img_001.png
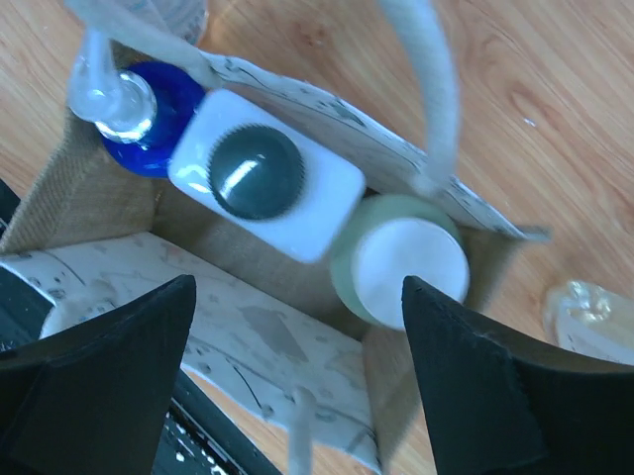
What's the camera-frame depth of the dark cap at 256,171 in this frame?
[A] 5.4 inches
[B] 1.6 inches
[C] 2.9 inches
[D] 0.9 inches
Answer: A
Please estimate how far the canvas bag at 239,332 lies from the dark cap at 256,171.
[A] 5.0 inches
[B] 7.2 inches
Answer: A
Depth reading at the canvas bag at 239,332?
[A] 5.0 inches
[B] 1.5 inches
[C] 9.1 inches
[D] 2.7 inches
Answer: C
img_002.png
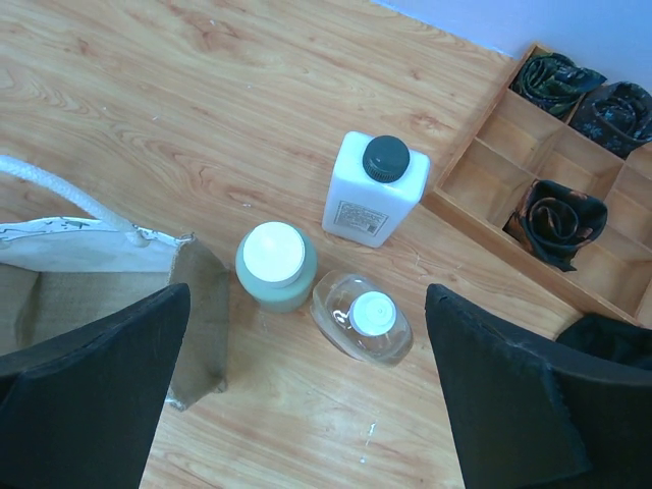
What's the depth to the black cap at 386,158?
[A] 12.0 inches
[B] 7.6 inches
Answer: A
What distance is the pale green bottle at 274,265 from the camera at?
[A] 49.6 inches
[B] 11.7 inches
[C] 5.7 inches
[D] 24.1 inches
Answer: B
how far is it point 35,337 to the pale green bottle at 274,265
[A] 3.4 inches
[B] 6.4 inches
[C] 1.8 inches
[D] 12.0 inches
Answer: D
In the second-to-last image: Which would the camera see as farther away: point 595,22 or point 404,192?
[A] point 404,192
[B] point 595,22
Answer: B
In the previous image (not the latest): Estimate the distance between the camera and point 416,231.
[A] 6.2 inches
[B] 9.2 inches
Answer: A
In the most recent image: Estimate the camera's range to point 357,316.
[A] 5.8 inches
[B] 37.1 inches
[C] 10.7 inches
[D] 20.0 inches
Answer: C
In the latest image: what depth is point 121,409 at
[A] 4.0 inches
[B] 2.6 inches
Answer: A
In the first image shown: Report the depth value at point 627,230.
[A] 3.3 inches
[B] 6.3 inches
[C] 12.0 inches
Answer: C
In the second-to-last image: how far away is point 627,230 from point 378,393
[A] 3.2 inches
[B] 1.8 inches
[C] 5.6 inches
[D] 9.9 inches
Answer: D
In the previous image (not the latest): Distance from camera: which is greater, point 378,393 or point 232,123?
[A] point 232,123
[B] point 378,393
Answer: B
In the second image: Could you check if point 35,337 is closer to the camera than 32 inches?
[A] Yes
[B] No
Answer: A
